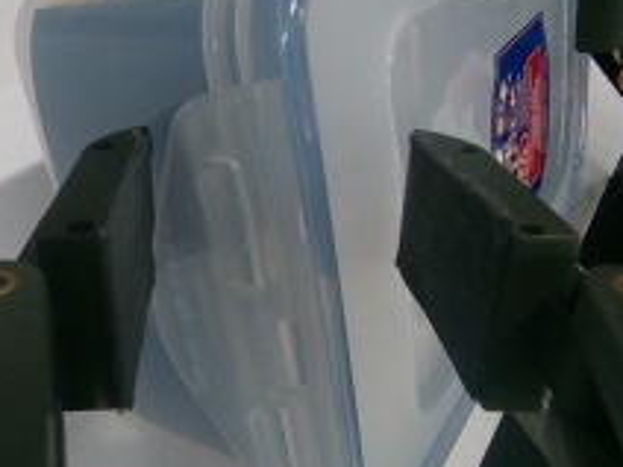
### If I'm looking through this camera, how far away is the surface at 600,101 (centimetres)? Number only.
46.7

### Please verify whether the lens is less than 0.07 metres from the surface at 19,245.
no

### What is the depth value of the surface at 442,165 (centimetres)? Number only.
9.3

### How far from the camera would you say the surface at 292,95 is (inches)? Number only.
3.4

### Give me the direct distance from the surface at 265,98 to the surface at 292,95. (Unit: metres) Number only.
0.004

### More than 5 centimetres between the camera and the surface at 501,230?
yes

